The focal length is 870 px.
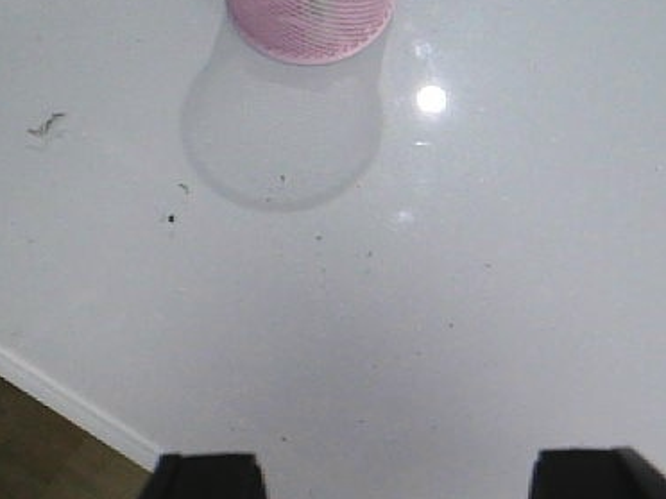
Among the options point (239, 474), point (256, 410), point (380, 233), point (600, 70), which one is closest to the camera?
point (239, 474)

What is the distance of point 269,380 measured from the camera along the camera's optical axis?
13.90 inches

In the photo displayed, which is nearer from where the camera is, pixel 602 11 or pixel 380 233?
pixel 380 233

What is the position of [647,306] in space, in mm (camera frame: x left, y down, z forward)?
(-130, 24, 355)

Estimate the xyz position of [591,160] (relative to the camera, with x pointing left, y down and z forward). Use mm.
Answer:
(-115, -40, 385)

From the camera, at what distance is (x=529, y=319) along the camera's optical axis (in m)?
0.36

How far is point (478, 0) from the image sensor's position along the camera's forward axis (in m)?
0.42

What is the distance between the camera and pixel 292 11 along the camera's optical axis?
381 millimetres

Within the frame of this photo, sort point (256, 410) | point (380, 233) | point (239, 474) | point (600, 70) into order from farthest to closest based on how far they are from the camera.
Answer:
point (600, 70), point (380, 233), point (256, 410), point (239, 474)

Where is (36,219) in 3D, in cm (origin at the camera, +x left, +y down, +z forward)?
(12.7, -1.3, 39.0)

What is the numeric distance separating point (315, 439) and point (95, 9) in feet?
0.77

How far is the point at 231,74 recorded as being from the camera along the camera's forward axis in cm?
41.5

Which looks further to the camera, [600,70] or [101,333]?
[600,70]

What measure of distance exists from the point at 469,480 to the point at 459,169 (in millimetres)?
136

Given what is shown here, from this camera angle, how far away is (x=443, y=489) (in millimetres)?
331

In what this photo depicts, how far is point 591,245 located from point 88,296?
213mm

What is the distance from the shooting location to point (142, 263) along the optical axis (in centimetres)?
37.8

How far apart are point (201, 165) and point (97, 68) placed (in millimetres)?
73

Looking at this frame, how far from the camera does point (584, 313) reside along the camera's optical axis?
1.168 ft

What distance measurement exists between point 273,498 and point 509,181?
0.550 feet

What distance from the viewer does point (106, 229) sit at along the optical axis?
1.264ft

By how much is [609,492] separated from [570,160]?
30.7 cm

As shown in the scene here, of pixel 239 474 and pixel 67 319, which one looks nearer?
pixel 239 474
